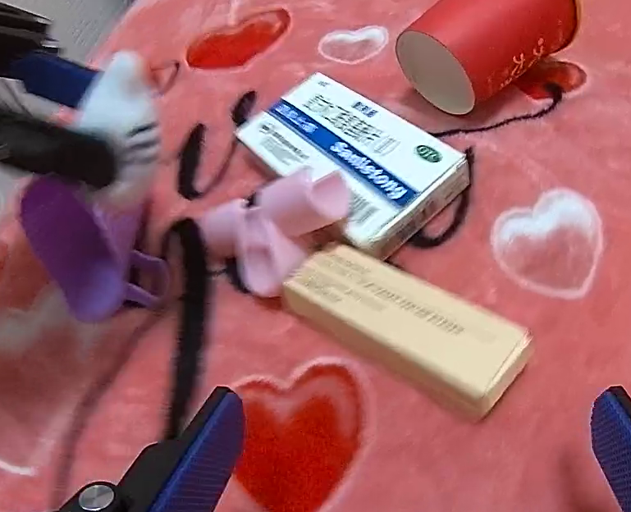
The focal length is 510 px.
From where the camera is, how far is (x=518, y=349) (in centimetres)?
14.3

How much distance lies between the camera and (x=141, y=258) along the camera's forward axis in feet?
0.787

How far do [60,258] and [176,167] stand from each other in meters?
0.086

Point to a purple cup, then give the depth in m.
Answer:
[78,243], 0.229 m

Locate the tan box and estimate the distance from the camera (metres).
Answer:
[404,327], 0.162 metres

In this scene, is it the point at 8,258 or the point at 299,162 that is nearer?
the point at 299,162

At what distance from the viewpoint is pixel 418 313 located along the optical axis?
0.538 ft

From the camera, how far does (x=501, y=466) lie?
0.137 m

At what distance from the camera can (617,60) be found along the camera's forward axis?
24.0cm

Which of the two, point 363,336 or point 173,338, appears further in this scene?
point 173,338

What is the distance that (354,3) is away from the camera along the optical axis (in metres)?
0.357

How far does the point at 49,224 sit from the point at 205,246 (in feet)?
0.271

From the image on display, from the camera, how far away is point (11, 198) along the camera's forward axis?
1.111 ft

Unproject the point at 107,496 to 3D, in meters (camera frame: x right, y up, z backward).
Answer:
(-0.040, -0.042, -0.079)

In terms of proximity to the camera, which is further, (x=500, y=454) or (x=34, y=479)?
(x=34, y=479)

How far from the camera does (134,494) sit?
82 mm

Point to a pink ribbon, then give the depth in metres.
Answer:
(282, 221), 0.194 metres

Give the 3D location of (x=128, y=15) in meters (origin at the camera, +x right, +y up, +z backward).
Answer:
(-0.231, 0.276, -0.520)

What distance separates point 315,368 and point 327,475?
0.134ft

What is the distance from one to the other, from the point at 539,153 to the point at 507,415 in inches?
4.86
